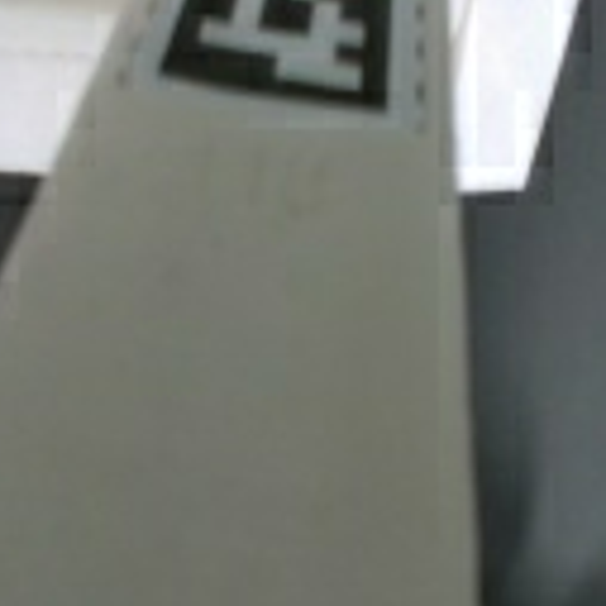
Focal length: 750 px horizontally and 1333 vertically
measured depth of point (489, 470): 29.1cm
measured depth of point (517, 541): 31.9cm
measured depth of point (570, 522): 31.1cm
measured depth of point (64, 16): 14.8cm
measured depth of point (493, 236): 22.6cm
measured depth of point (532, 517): 31.0cm
